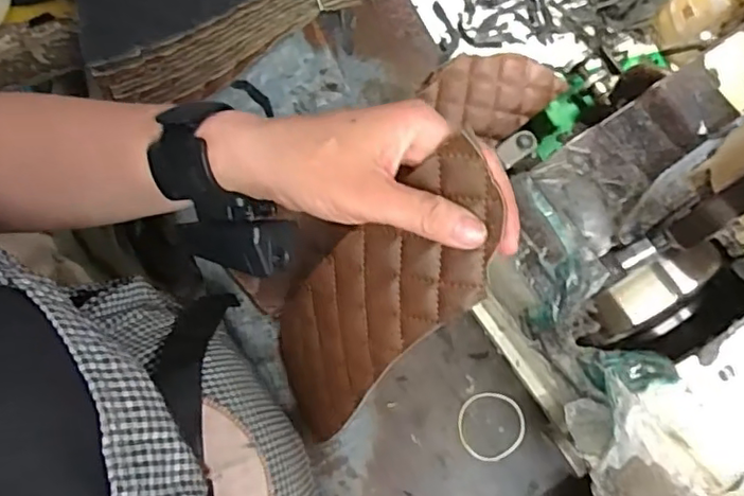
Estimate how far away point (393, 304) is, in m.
0.34
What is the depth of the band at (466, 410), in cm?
45.6
